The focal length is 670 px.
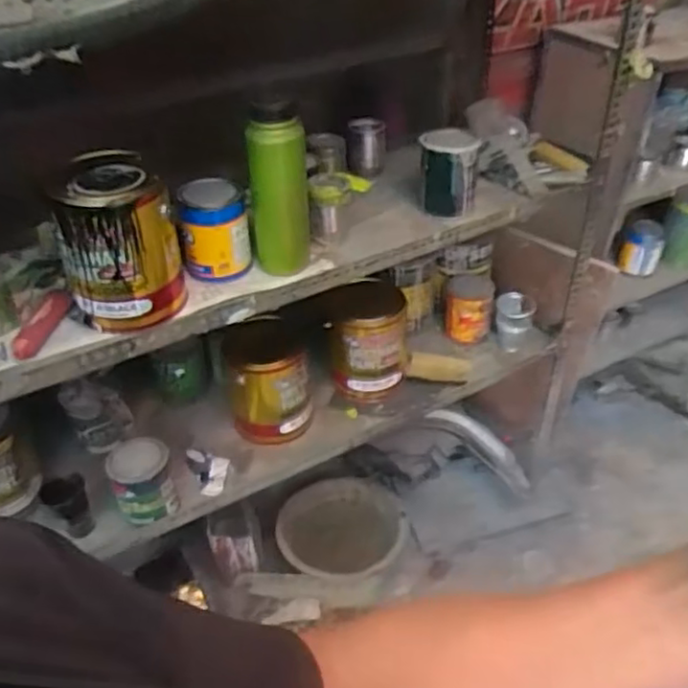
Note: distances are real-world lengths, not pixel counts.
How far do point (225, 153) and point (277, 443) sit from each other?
573mm

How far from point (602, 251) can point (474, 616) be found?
50.44 inches

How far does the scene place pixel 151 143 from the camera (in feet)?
4.329

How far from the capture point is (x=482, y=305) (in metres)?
1.459

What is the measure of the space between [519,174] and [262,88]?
19.84 inches

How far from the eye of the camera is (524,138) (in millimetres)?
1254

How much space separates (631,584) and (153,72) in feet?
3.957

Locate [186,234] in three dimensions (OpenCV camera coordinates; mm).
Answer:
(-236, -164, 999)

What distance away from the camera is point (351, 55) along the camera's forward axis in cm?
132.8

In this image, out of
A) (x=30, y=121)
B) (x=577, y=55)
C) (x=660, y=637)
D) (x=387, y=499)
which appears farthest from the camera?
(x=387, y=499)

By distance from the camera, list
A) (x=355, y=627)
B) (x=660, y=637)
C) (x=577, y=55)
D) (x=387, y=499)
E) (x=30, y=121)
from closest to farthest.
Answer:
(x=660, y=637) < (x=355, y=627) < (x=30, y=121) < (x=577, y=55) < (x=387, y=499)

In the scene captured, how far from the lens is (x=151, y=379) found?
1.371 meters

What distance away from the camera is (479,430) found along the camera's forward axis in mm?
1733

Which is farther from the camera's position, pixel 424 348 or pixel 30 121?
pixel 424 348

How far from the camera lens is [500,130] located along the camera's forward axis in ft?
4.310

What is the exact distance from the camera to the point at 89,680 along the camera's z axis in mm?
247

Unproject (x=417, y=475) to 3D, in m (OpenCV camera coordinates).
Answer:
(0.184, 0.330, 1.671)

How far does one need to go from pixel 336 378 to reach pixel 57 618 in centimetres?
115.6

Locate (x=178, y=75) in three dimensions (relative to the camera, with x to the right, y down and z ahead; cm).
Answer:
(-30.6, -49.8, 123.6)

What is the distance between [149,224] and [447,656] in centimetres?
68.6

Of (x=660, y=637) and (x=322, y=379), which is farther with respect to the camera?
(x=322, y=379)

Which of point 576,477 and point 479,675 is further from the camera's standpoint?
point 576,477

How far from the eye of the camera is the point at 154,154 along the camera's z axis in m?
1.328
